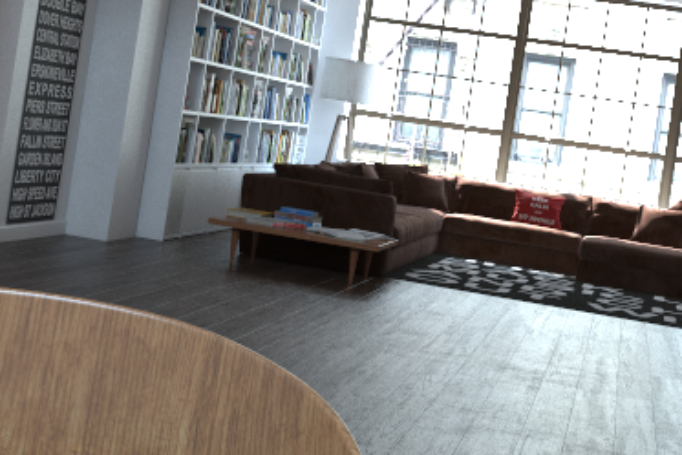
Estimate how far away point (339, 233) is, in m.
10.346
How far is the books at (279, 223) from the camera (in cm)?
1046.1
